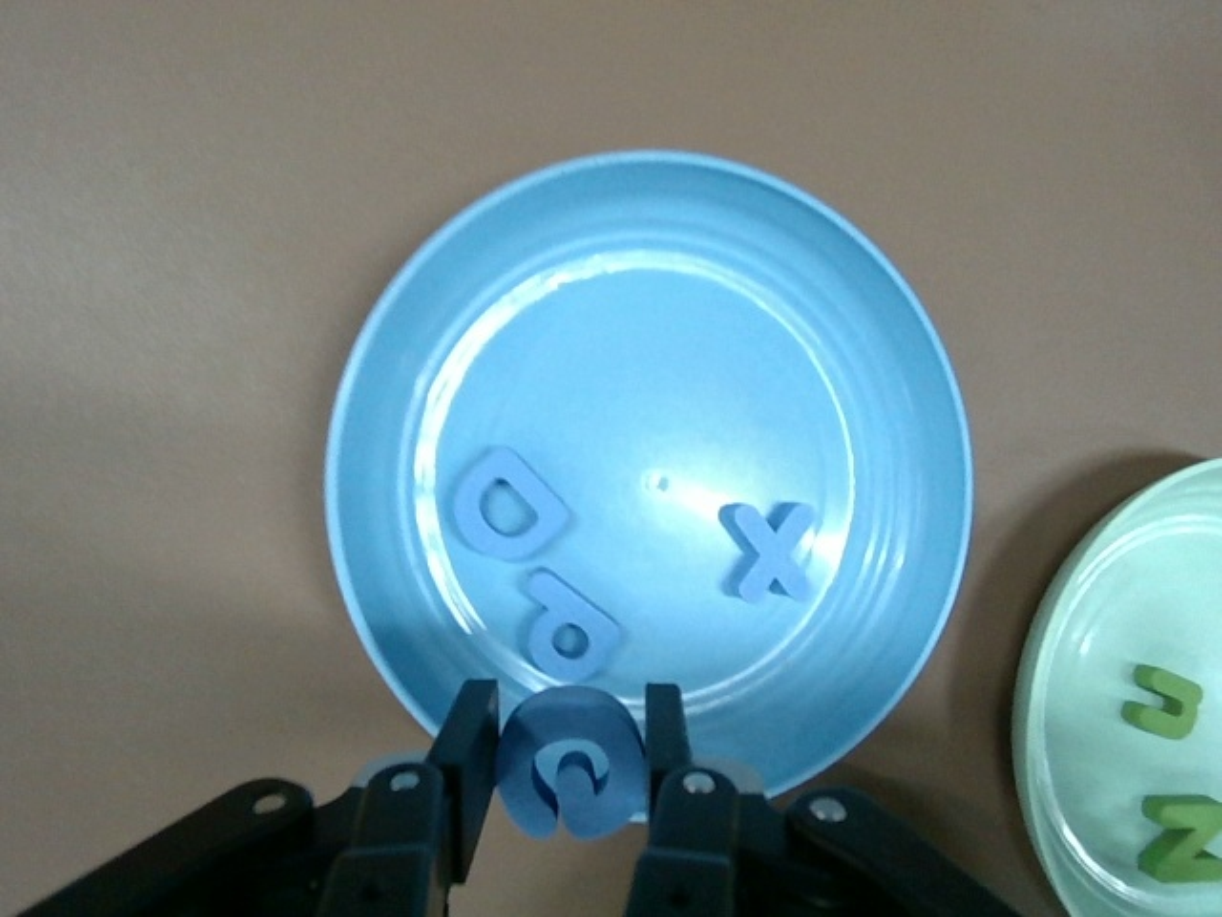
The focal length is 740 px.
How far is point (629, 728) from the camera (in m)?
0.14
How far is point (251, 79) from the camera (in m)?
0.22
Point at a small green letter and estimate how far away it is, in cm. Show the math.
Pixel: (1169, 721)
Edges: (1153, 732), (1171, 674)
Size in the image = sqrt((1171 - 1153)^2 + (732 - 674)^2) = 61 px
Real size ≈ 2.3 cm
Depth = focal length * real size / size in the image = 740 * 2.3 / 61 = 27.9 cm
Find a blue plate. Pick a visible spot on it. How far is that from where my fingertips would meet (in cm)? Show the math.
Where the fingertips would meet: at (570, 746), depth ≈ 16.4 cm
Blue plate: at (646, 362), depth ≈ 23.9 cm
Forward = object depth - fingertip depth = 23.9 - 16.4 = 7.5 cm
Right of the fingertips ≈ 2.0 cm
Down from the fingertips ≈ -9.6 cm
Total distance = sqrt(forward^2 + right^2 + down^2) = sqrt(7.5^2 + 2.0^2 + (-9.6)^2) = 12.3 cm
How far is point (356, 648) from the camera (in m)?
0.22
